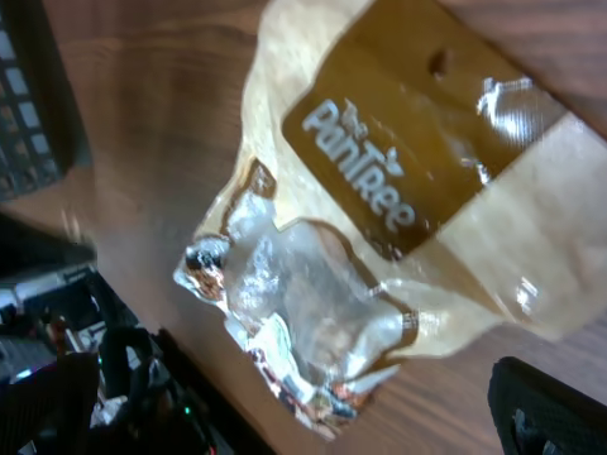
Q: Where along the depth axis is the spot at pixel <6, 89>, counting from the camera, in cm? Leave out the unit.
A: 42.8
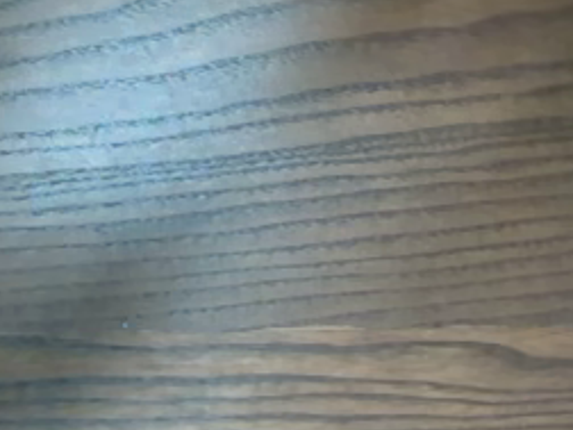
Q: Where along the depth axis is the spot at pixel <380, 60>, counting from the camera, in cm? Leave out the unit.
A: 24.0
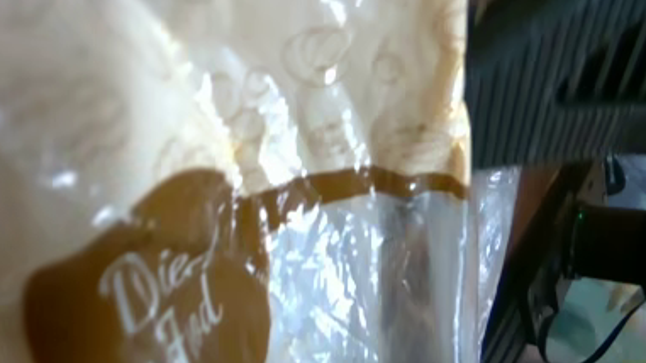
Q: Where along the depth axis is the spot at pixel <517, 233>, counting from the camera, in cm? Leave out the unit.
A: 42.2
